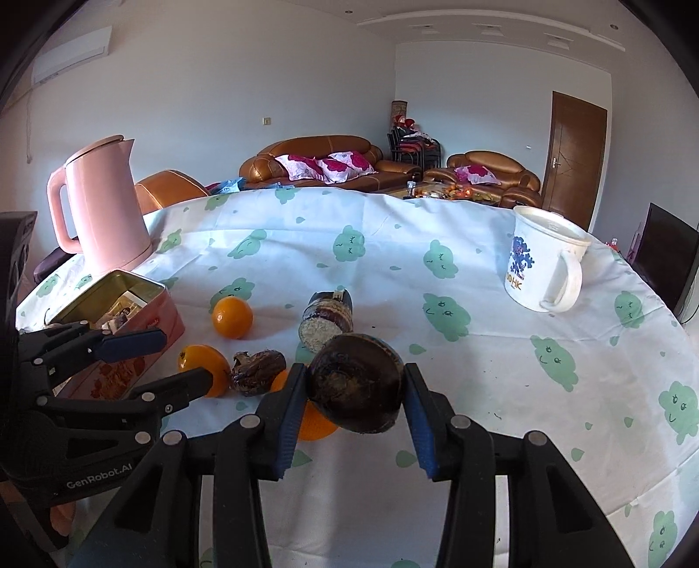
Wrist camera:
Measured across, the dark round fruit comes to 4.2 cm.
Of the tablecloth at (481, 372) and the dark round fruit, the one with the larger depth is the tablecloth.
